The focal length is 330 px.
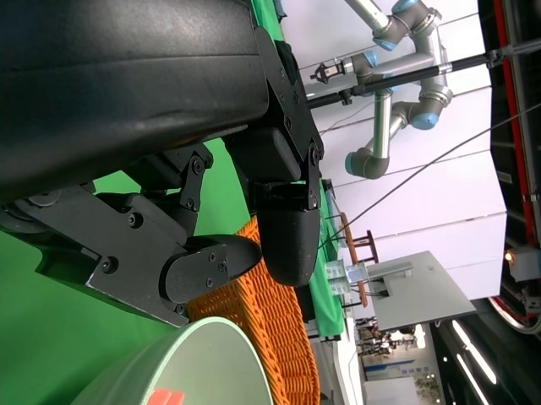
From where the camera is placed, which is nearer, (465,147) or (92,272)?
(92,272)

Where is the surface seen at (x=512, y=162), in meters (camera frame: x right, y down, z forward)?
(2.992, -0.518, 4.129)

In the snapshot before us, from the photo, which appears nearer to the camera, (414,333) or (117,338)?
(117,338)

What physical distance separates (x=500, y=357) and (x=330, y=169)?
485.6 centimetres

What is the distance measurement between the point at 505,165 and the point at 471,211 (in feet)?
9.90

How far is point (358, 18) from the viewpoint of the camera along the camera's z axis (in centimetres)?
170.5

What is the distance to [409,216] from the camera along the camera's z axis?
2.01m

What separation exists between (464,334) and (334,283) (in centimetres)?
519.2

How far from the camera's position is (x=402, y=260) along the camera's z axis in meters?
1.59

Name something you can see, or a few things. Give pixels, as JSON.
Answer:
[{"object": "basket", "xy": [270, 320]}]

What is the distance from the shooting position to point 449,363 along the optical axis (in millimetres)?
4983

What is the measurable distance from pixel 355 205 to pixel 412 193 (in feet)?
1.14

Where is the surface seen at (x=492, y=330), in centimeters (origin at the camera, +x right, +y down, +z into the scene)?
(327.3, 192.4, 493.7)

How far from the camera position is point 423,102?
1.57 meters

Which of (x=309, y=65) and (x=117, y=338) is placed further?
(x=309, y=65)

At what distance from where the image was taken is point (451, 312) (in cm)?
120.1

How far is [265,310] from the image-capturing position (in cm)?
49.3

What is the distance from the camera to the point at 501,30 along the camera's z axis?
3635 mm
